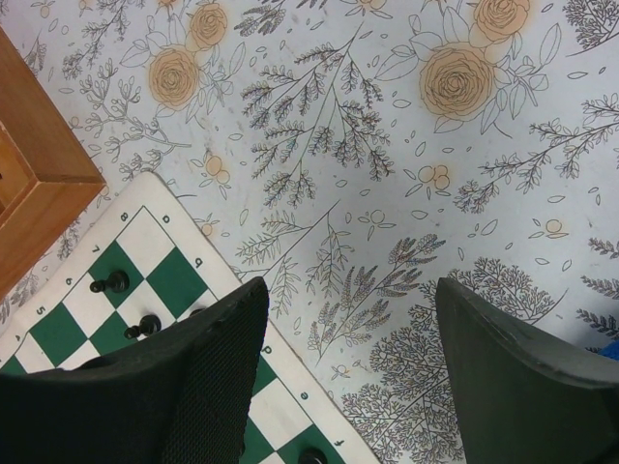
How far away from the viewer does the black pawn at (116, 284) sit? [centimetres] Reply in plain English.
About 29.5cm.
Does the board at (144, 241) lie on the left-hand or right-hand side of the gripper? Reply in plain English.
I'm going with left.
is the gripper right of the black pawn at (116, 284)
yes
